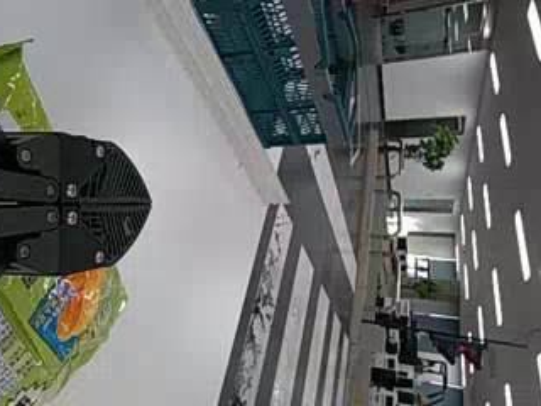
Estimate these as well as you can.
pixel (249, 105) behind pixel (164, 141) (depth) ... 0.2 m.
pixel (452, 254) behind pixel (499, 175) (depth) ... 3.5 m.
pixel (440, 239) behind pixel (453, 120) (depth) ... 1.6 m.
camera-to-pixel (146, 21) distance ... 0.4 m.
